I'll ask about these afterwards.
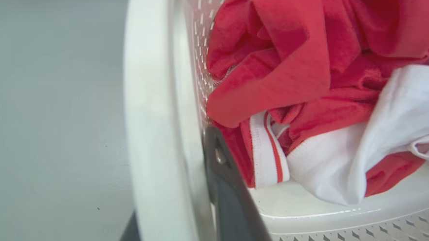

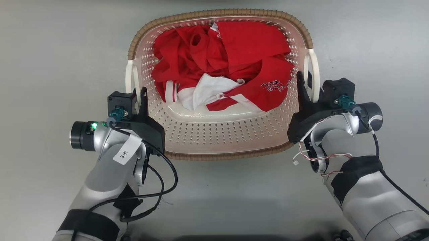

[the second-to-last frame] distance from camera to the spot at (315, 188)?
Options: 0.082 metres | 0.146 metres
0.146 metres
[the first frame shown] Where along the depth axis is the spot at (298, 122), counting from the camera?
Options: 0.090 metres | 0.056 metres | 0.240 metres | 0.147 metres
0.147 metres
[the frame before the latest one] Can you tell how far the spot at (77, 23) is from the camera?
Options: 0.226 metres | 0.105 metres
0.226 metres
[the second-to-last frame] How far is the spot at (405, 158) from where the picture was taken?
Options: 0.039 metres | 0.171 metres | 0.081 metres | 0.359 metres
0.171 metres
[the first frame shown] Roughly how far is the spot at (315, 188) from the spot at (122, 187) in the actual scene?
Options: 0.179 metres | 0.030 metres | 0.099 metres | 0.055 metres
0.179 metres
